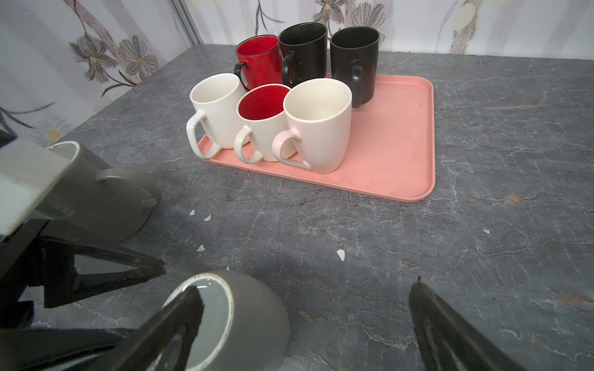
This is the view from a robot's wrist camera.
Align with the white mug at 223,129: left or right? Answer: left
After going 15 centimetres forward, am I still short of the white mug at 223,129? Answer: Yep
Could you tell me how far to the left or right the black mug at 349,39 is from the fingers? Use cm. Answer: right: 8.3
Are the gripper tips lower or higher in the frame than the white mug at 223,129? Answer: Lower
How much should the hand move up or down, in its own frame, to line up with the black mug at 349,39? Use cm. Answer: up: 12.6
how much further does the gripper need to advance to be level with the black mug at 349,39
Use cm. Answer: 37.2
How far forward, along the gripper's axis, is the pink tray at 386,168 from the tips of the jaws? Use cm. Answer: 21.1
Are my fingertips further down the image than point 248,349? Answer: Nope
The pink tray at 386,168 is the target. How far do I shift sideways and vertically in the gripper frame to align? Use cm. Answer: right: 12.0, down: 3.5
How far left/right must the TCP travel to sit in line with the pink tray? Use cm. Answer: right: 12.0
